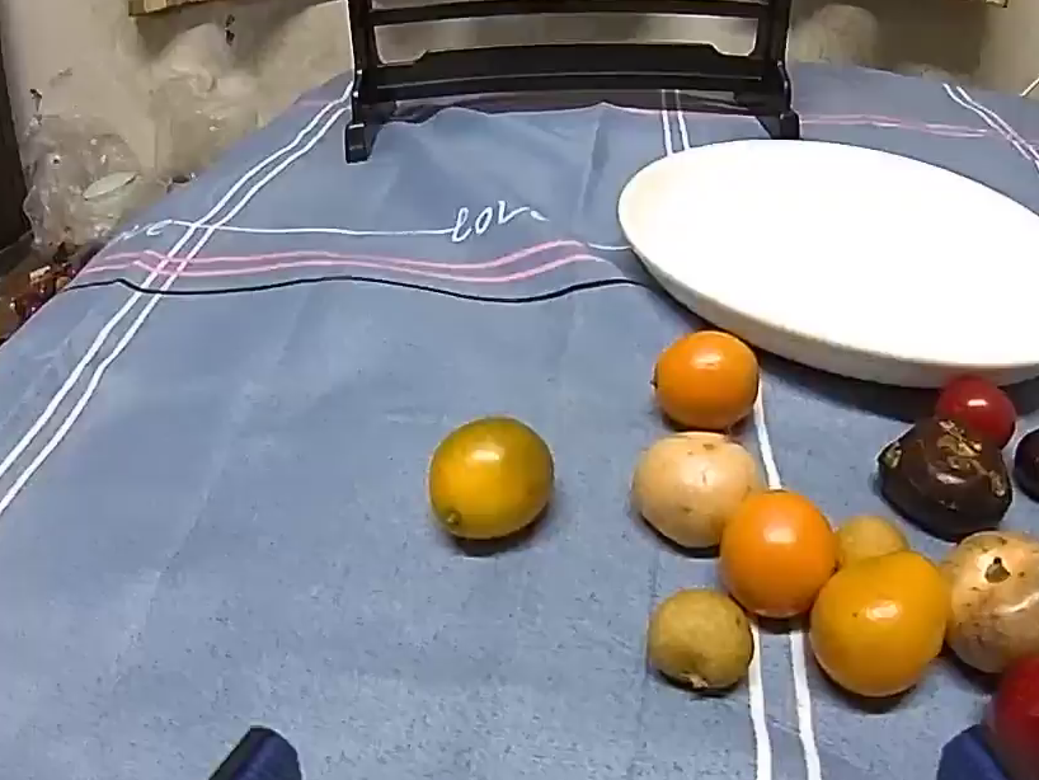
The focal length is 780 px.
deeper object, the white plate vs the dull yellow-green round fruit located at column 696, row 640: the white plate
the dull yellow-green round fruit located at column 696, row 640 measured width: 28 mm
